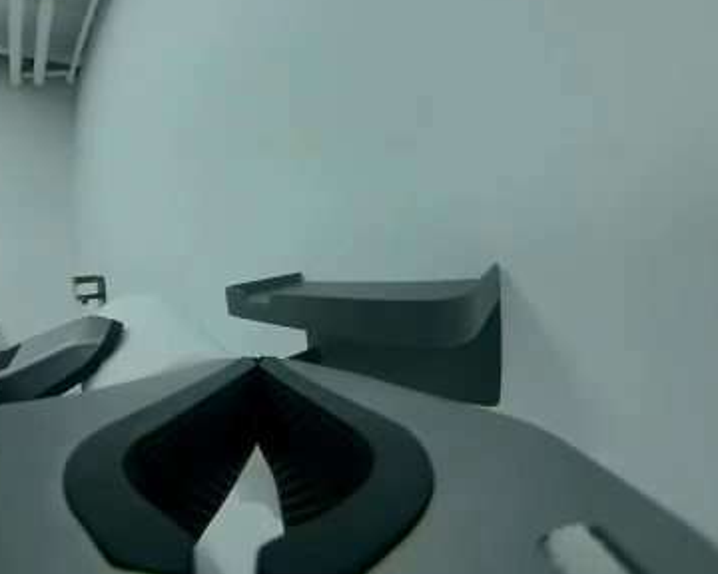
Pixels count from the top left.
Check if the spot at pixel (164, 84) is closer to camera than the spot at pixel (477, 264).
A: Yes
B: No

B: No

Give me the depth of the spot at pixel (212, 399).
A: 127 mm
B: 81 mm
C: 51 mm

B: 81 mm

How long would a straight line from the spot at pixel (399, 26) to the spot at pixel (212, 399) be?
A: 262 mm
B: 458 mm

A: 262 mm

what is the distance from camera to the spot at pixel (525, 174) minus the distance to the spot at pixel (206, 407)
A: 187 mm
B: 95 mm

B: 95 mm

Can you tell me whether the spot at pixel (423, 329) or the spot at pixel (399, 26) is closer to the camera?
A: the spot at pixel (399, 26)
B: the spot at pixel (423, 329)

B: the spot at pixel (423, 329)

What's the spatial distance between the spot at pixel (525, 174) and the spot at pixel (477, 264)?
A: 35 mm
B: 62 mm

B: 62 mm

